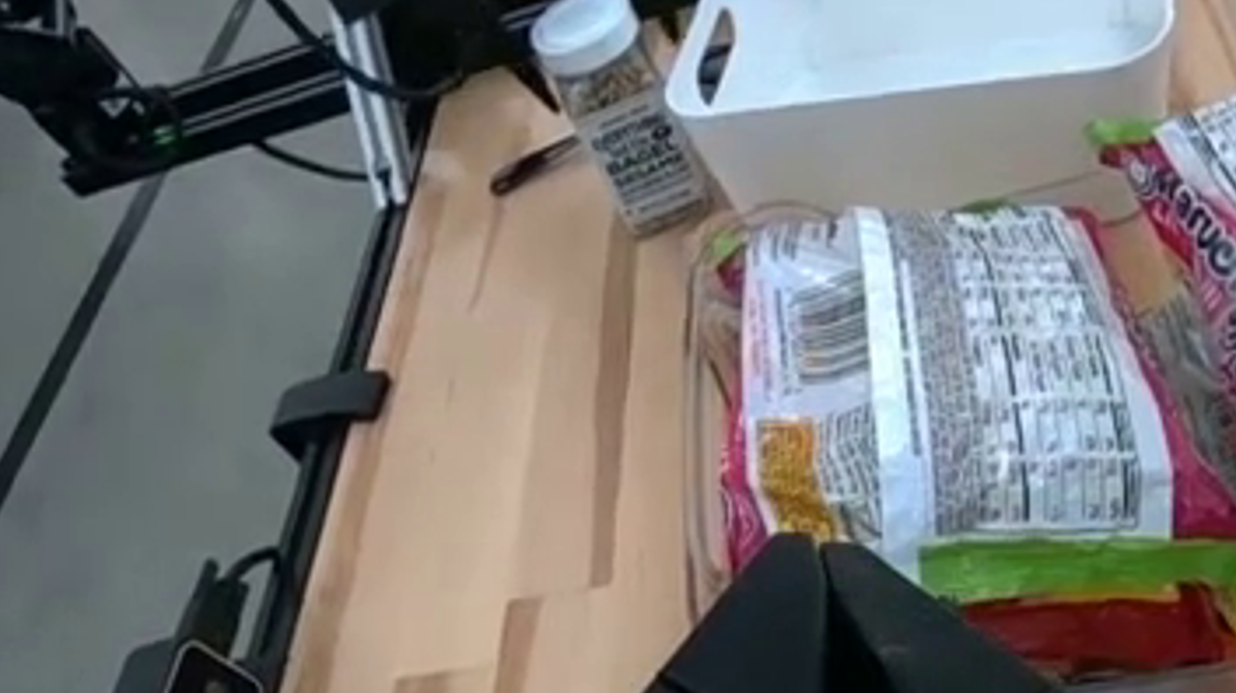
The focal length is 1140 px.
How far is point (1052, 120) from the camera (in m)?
0.41
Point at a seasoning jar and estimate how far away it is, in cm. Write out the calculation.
Pixel: (586, 36)
Edge pixels: (580, 132), (658, 93)
Size in pixels = √((658 - 580)² + (132 - 93)²) = 87 px
Physical size ≈ 3.8 cm
Distance = focal length × physical size / size in pixels = 1140 × 3.8 / 87 = 49.8 cm
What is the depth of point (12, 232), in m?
2.74
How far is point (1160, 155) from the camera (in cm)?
29.5
